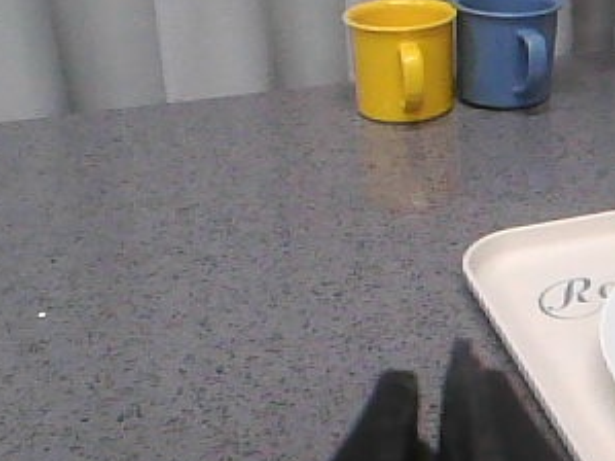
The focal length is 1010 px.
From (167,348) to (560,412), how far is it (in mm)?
177

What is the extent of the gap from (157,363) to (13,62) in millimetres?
356

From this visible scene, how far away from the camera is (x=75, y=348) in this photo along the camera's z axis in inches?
18.40

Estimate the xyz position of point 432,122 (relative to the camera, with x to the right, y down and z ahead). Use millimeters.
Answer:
(85, -74, 682)

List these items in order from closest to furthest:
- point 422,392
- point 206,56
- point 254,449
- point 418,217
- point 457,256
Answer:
point 254,449
point 422,392
point 457,256
point 418,217
point 206,56

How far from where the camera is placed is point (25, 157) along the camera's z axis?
69.0 centimetres

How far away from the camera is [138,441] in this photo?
0.401m

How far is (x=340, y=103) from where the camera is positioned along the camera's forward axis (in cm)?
73.4

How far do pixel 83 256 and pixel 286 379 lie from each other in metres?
0.170

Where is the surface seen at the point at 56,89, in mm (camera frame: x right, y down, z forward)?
(-176, -100, 749)

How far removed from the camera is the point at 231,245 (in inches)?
21.41

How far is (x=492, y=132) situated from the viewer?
0.653 m

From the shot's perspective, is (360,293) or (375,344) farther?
(360,293)

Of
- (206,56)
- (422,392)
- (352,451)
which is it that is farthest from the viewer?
(206,56)

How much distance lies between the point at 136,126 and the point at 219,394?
34.4 centimetres

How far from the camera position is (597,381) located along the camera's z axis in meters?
0.398

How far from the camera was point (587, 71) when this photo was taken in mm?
753

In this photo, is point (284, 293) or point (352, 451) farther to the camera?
point (284, 293)

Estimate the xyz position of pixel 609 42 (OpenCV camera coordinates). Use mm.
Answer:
(247, -155, 802)

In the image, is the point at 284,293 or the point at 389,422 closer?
the point at 389,422

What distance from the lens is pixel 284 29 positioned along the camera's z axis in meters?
0.761

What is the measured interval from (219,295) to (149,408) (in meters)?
0.090

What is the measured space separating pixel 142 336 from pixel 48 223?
0.148 m
